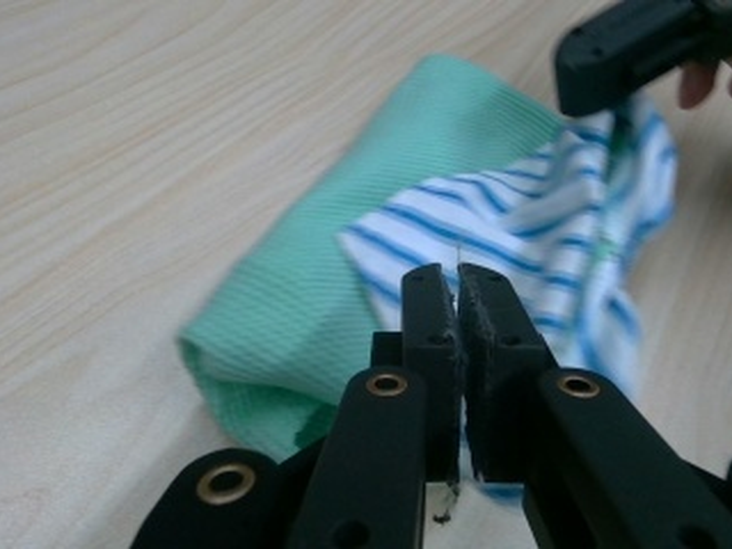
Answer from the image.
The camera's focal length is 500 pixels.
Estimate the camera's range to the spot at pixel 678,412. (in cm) That's 17.2 centimetres.
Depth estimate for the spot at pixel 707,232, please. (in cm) Depth: 22.5 centimetres.
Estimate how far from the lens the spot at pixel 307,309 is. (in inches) Its depth is about 4.9 inches.
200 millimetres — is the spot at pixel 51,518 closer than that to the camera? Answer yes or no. Yes
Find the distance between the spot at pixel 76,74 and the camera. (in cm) Depth: 21.0 centimetres.
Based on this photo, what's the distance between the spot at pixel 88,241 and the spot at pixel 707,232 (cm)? Estimated: 26.2 centimetres.
